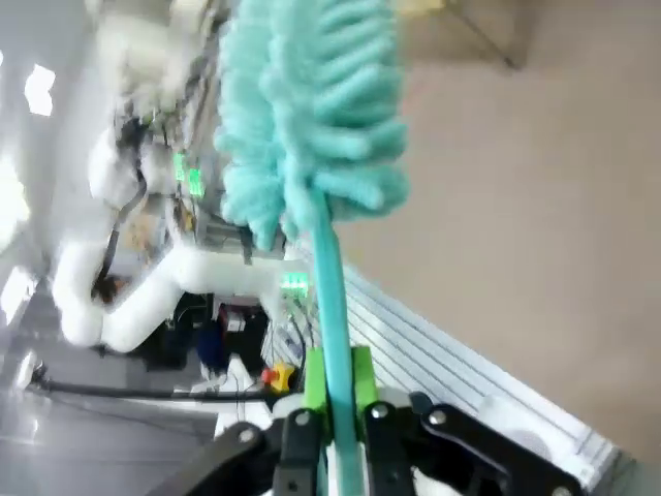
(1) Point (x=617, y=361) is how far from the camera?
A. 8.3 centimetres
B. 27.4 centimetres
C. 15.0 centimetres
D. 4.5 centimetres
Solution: B
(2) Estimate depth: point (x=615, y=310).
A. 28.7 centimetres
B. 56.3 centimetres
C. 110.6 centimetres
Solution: A
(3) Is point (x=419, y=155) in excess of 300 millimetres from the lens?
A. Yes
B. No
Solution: A
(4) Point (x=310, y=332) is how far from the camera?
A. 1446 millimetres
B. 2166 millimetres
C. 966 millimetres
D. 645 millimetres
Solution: C
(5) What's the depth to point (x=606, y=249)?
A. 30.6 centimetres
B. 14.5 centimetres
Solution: A
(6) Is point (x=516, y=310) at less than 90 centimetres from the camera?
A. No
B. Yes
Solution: B
